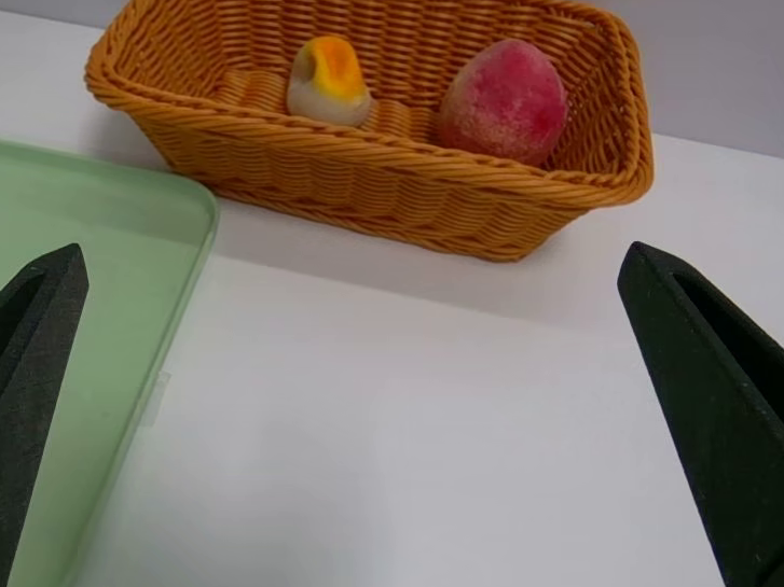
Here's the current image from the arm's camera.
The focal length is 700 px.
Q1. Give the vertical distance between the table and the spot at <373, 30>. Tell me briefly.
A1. It's 0.051 metres up.

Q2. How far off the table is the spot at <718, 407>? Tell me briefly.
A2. Its height is 0.222 metres.

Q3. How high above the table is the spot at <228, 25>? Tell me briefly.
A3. Its height is 0.039 metres.

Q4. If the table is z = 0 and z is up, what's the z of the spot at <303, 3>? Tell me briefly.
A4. Its height is 0.059 metres.

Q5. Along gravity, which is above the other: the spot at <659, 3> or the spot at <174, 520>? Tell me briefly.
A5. The spot at <659, 3> is higher.

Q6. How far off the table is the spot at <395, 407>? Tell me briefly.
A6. Its height is 0.000 metres.

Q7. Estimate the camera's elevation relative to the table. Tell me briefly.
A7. The camera is at 0.292 metres.

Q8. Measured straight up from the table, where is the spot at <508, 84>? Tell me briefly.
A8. Its height is 0.078 metres.

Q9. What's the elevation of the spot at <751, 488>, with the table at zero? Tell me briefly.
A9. It's 0.222 metres up.

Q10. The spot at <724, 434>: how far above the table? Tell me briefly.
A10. It's 0.221 metres up.

